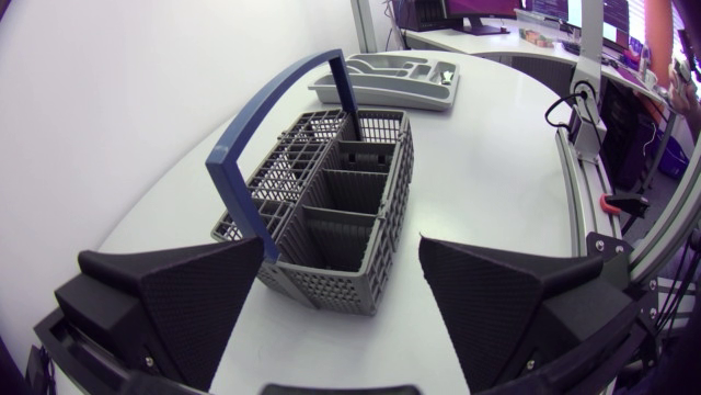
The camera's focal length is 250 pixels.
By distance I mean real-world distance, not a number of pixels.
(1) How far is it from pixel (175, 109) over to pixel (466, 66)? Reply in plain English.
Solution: Going straight from pixel (175, 109) to pixel (466, 66) covers 35.7 inches.
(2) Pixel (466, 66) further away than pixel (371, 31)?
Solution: No
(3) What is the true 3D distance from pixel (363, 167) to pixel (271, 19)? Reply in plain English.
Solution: Measured point to point, pixel (363, 167) and pixel (271, 19) are 31.8 inches apart.
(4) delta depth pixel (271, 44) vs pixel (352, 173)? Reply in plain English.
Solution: The distance from the camera to pixel (271, 44) exceeds that to pixel (352, 173) by 22.0 inches.
